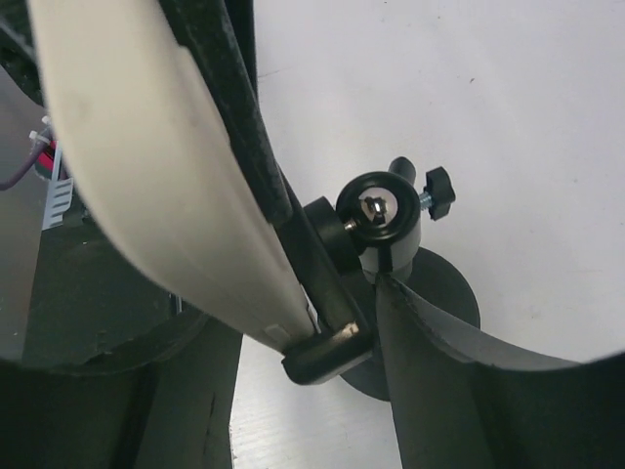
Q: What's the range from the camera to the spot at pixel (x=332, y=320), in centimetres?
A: Depth: 10.7 cm.
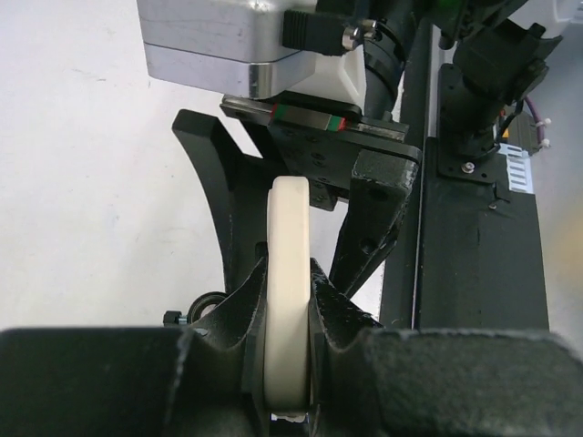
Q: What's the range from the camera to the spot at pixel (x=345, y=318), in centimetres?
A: Depth: 8.4 cm.
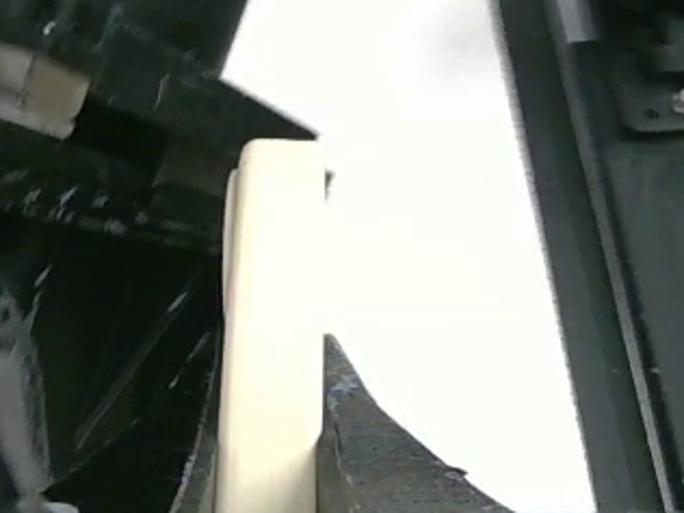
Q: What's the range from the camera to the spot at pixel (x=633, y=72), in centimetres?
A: Depth: 44.7 cm.
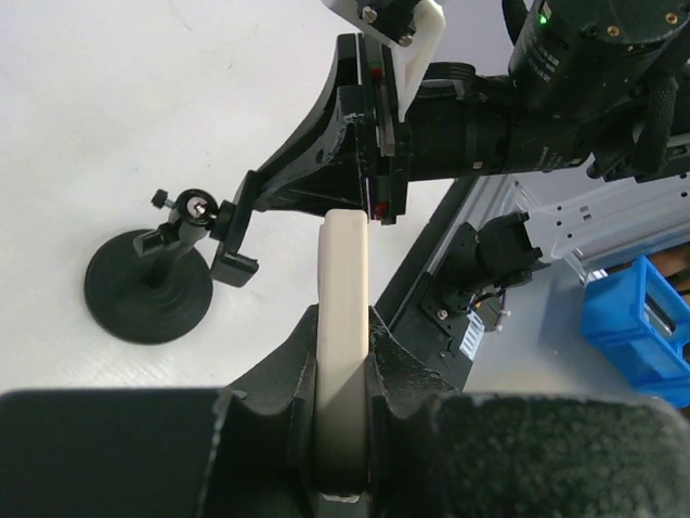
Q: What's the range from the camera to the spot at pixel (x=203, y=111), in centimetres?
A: Depth: 50.8 cm.
